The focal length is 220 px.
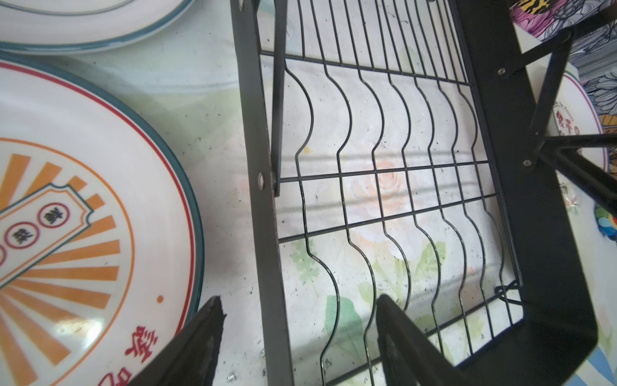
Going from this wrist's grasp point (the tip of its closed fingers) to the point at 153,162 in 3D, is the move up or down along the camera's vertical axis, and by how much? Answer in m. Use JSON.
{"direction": "up", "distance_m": 0.064}

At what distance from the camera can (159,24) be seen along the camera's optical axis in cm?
13.5

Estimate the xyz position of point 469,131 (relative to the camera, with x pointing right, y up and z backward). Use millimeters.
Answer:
(209, 62, -267)

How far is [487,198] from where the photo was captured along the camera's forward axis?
25.4cm

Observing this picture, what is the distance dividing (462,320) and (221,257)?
241 millimetres

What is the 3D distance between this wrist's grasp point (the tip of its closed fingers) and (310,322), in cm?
8.3

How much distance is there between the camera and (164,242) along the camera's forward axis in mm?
127

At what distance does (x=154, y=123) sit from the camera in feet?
0.477

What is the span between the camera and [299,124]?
178 mm

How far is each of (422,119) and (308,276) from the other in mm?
194

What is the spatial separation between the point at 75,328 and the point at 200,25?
0.197 metres

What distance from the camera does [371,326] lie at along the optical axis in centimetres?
18.1

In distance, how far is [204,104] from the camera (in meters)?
0.159

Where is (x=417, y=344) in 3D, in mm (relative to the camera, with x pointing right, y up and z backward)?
(36, -46, -68)

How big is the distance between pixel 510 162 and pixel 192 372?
31.5cm

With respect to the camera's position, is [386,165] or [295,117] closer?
[295,117]

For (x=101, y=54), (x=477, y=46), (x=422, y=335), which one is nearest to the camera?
(x=422, y=335)

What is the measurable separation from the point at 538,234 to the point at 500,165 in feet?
0.238

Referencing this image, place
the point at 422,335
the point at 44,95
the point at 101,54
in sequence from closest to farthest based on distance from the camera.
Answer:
1. the point at 422,335
2. the point at 44,95
3. the point at 101,54

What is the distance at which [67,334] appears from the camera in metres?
0.112

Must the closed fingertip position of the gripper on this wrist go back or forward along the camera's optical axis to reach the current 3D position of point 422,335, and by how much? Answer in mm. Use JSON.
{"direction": "back", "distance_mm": 23}

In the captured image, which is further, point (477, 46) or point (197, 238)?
point (477, 46)

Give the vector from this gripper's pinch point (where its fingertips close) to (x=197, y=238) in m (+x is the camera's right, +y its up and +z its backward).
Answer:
(-0.059, 0.023, -0.030)

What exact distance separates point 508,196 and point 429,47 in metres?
0.183

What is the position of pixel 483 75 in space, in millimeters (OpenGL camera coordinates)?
(205, 116, -243)

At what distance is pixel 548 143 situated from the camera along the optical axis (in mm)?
208

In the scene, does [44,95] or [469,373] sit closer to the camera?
[44,95]
